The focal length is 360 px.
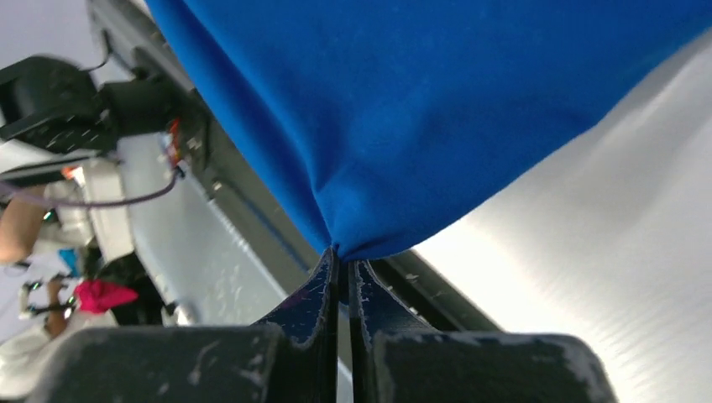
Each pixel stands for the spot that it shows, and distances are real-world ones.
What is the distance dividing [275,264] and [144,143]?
14.49 inches

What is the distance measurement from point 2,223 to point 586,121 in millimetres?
1610

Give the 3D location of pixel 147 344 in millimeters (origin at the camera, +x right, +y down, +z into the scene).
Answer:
(-19, 13, 33)

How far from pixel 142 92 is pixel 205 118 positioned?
0.297 feet

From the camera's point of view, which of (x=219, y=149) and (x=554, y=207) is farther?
(x=219, y=149)

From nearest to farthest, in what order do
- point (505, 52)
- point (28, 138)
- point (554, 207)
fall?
1. point (505, 52)
2. point (554, 207)
3. point (28, 138)

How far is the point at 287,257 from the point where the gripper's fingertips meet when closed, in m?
0.207

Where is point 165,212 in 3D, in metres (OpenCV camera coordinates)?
(-0.325, 0.015, 0.616)

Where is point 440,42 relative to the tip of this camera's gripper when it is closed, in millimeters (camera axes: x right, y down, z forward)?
(39, -88, 2)

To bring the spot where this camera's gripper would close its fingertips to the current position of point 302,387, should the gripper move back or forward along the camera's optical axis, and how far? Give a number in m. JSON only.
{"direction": "back", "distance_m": 0.104}

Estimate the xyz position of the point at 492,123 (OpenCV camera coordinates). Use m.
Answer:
(0.053, -0.031, 0.142)

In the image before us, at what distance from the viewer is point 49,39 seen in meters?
0.572

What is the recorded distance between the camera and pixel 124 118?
1.277ft

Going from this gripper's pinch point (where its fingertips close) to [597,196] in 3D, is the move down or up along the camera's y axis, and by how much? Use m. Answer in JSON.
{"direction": "up", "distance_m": 0.023}

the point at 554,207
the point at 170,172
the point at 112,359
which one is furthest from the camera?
the point at 170,172

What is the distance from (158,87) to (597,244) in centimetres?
44.6

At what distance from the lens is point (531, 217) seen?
0.167 m

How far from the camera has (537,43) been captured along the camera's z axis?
0.431ft

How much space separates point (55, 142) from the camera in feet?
1.155

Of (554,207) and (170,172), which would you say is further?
(170,172)

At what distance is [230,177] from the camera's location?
383 mm

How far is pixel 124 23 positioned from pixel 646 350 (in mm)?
610

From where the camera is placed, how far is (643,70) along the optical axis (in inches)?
4.77

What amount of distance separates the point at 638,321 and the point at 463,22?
143mm

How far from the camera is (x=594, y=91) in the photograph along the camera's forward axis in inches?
5.01

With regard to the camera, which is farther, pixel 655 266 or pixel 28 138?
pixel 28 138

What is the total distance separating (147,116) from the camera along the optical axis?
40.6cm
